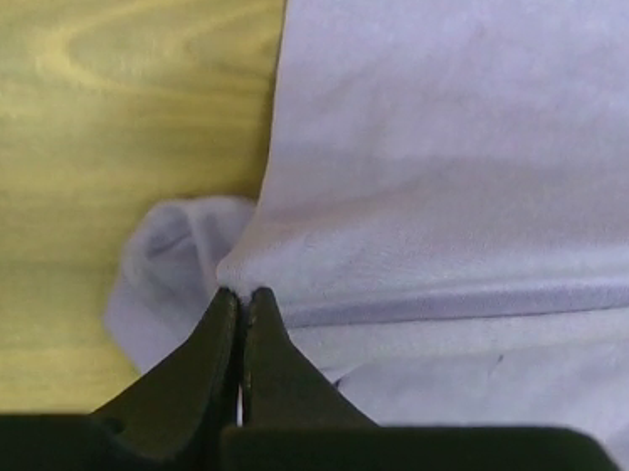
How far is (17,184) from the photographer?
0.190 meters

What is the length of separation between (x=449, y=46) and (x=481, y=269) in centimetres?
7.1

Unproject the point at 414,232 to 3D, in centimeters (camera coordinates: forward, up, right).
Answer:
(20.6, 0.1, 3.1)

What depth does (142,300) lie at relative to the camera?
0.200 meters

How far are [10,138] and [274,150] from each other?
0.257 ft

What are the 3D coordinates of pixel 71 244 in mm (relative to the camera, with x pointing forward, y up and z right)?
(196, -3, -74)

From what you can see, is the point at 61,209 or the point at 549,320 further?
the point at 549,320

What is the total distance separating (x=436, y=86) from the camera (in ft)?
0.688

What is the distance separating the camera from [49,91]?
187 mm

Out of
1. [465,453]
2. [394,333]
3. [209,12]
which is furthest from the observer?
[394,333]

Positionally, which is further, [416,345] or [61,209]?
[416,345]

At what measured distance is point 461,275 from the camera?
210mm

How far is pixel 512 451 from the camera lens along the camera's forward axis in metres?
0.034

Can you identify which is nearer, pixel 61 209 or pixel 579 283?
pixel 61 209

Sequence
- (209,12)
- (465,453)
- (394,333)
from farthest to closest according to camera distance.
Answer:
(394,333) > (209,12) > (465,453)

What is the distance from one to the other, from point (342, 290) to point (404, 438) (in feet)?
0.555

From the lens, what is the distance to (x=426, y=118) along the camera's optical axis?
211 mm

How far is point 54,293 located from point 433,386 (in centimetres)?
12.7

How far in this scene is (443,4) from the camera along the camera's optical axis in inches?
8.06

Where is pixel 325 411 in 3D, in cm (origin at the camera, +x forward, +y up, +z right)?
(8.2, -2.2, 0.1)

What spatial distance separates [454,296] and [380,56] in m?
0.079

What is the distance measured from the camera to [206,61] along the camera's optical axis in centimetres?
19.4
